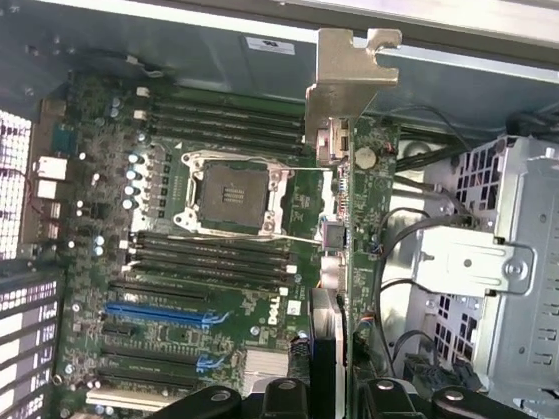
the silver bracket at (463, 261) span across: 4.8 centimetres
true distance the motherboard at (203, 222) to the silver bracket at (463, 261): 22.4 centimetres
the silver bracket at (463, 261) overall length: 8.5 centimetres
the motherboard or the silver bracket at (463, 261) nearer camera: the silver bracket
